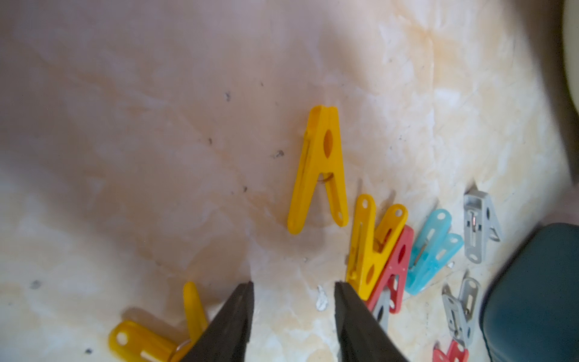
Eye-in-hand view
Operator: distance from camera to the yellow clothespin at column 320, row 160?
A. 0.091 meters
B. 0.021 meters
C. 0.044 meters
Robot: A. 0.091 meters
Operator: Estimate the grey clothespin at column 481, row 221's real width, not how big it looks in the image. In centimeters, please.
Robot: 2.6 centimeters
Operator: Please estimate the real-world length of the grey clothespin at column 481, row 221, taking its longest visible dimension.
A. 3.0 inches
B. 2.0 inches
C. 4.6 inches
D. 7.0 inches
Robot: B. 2.0 inches
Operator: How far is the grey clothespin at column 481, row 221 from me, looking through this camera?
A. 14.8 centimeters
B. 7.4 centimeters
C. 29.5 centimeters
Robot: A. 14.8 centimeters
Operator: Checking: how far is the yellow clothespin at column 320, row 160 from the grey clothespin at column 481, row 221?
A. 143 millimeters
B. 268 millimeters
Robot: A. 143 millimeters
